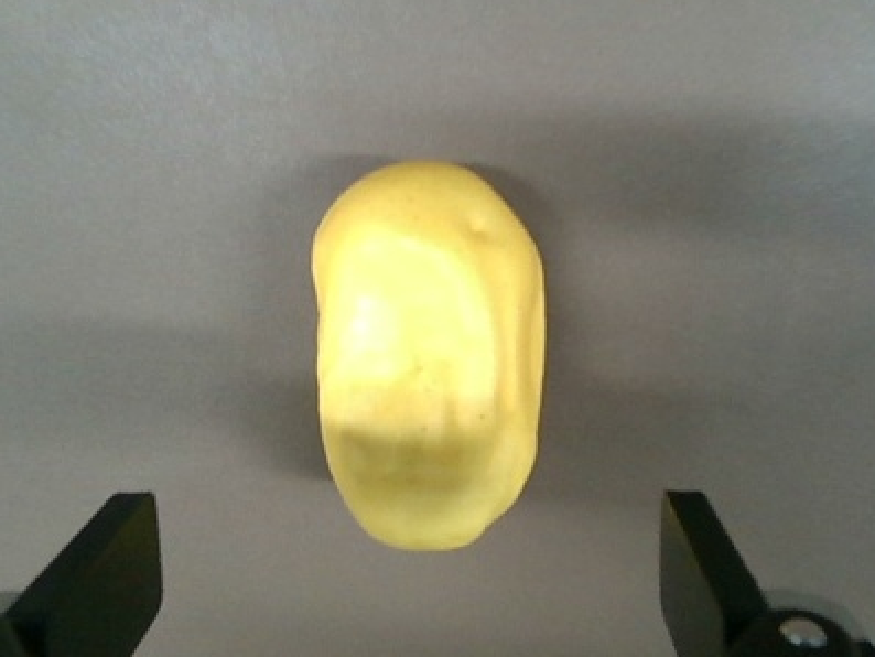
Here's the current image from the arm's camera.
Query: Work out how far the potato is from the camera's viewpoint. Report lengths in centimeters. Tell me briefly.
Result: Roughly 18.5cm from the viewpoint.
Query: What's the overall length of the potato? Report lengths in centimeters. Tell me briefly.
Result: I'd put the potato at 8.8cm.
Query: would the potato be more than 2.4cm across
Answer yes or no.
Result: Yes.
